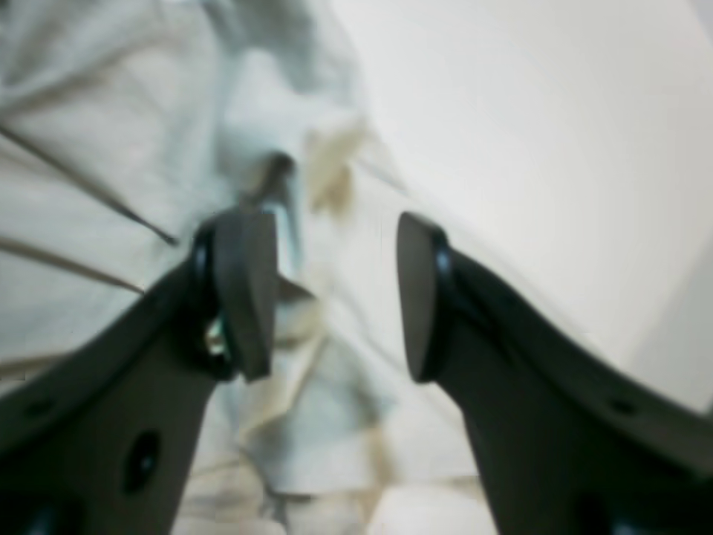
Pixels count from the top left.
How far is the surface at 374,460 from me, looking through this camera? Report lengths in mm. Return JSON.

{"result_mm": 271}

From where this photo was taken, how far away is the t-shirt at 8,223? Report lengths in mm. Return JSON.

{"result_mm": 190}

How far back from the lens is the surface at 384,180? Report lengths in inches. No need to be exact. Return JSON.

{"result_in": 10}

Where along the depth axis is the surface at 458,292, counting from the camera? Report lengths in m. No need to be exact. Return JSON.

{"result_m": 0.09}

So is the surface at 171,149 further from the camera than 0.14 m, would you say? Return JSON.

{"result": true}

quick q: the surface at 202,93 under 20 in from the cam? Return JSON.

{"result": true}

